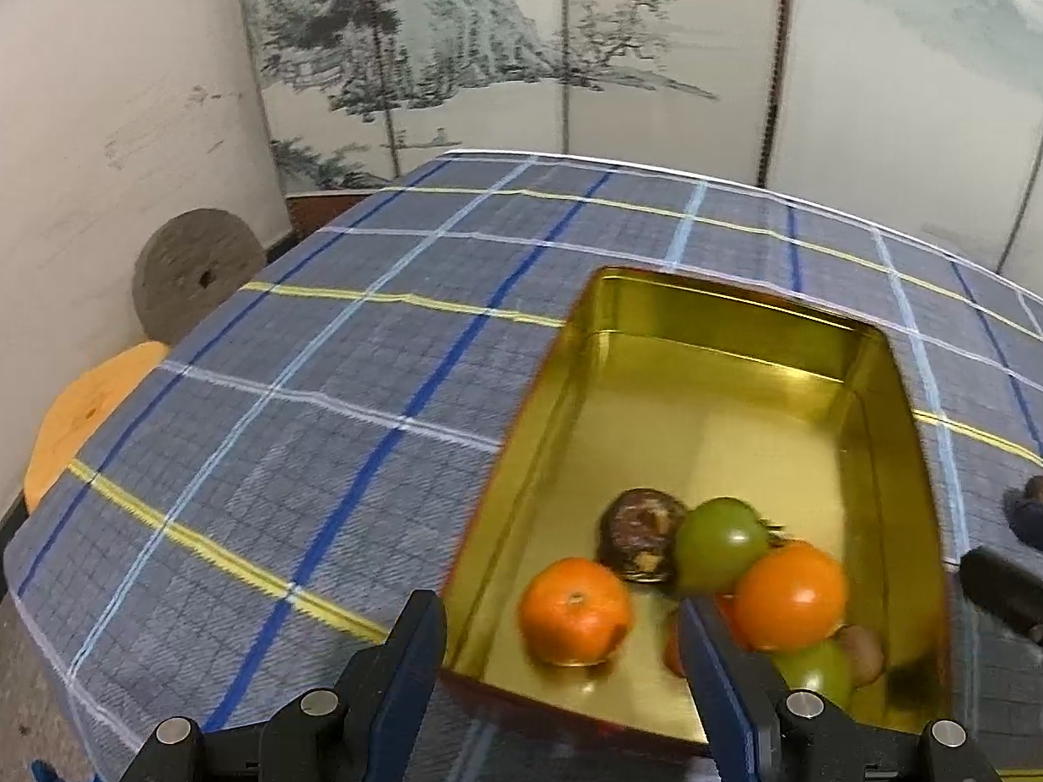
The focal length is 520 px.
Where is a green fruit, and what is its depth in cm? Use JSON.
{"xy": [722, 542], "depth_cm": 17.3}
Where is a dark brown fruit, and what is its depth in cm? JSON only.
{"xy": [642, 533], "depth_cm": 19.8}
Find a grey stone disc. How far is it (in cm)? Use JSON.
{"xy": [191, 280], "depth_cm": 115.2}
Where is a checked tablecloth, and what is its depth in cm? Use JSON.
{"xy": [305, 402], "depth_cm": 28.3}
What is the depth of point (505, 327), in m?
0.324
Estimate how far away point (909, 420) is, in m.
0.206
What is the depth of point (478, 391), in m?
0.286
